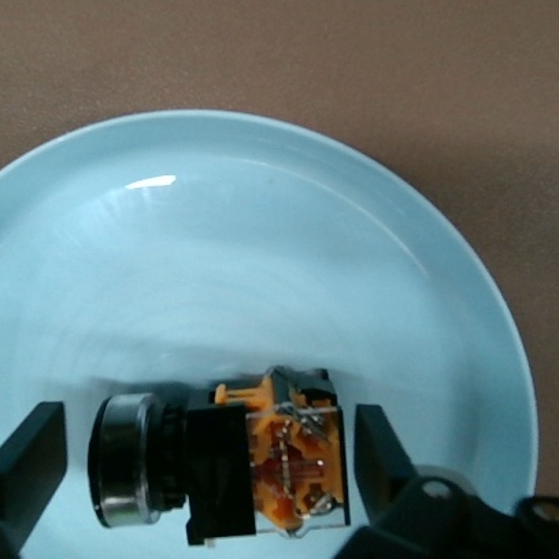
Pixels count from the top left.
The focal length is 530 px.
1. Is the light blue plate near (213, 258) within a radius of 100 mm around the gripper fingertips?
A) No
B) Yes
B
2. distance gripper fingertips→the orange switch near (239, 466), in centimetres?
2.9 cm
